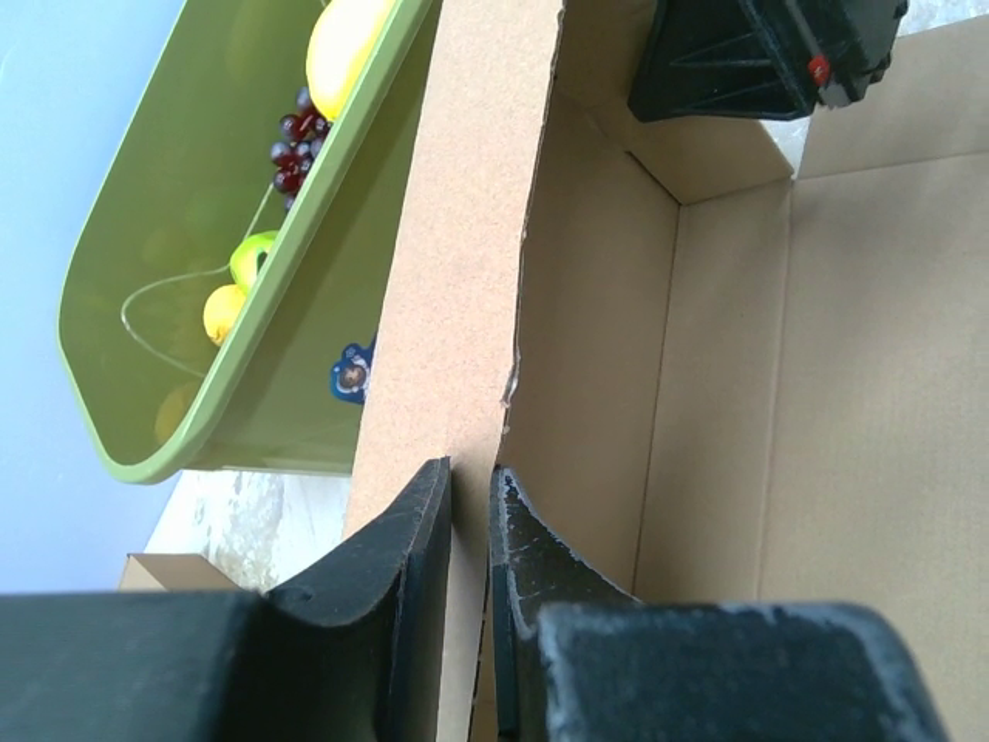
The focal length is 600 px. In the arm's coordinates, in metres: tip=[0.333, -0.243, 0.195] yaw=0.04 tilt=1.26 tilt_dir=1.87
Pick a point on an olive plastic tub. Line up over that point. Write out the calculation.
Olive plastic tub: pixel (170, 402)
Spot straight below the gripper: (716, 524)
Offset right in the picture ≈ -0.322 m
Offset up in the picture ≈ 0.090 m
Picture right, in the arm's axes = (cos(yaw), sin(yaw)) = (cos(0.04), sin(0.04)) = (0.999, 0.040)
Picture up, in the arm's axes = (-sin(yaw), cos(yaw)) = (-0.040, 0.999)
Move = offset right × picture right + offset up × picture up = -0.322 × (0.999, 0.040) + 0.090 × (-0.040, 0.999) = (-0.325, 0.077) m
New position = tip + move = (0.333, -0.243) + (-0.325, 0.077) = (0.008, -0.166) m
Distance to move = √((-0.325)² + 0.077²) = 0.334 m
Already lined up (within 0.02 m)? 0.334 ≥ 0.02, so no
